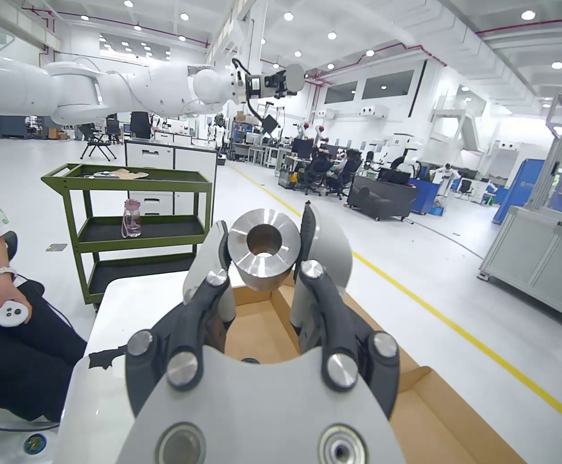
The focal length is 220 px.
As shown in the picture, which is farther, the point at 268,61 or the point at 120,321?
the point at 268,61

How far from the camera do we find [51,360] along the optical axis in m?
0.510

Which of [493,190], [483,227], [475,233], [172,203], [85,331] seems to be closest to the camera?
[85,331]

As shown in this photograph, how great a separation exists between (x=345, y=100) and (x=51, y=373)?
7.578 metres

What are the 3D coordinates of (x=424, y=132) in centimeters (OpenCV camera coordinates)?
(341.4, -236.1, 492.7)

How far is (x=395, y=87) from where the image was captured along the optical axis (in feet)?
17.398

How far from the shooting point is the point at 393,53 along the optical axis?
4.946 metres

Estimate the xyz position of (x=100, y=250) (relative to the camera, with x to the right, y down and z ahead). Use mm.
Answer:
(-869, 93, 973)

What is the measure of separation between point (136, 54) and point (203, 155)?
260.02 inches

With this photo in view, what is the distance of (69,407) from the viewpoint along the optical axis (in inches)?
10.17

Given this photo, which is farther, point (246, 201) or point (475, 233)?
point (475, 233)

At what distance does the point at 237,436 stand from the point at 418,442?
0.476 m

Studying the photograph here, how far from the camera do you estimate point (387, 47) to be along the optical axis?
4730 millimetres

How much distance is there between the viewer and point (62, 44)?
4475 millimetres

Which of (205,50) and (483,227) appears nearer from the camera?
(483,227)

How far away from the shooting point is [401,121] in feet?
17.183

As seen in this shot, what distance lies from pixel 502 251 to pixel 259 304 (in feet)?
8.422

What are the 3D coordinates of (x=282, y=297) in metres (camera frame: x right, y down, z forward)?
(0.000, 0.171, 0.568)

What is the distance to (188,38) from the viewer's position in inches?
213.99

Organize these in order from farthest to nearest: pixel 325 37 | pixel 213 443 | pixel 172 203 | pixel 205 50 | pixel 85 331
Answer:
pixel 205 50, pixel 325 37, pixel 172 203, pixel 85 331, pixel 213 443

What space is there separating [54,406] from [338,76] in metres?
8.014

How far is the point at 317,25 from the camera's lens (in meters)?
4.278

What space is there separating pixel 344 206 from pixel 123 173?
339.0cm
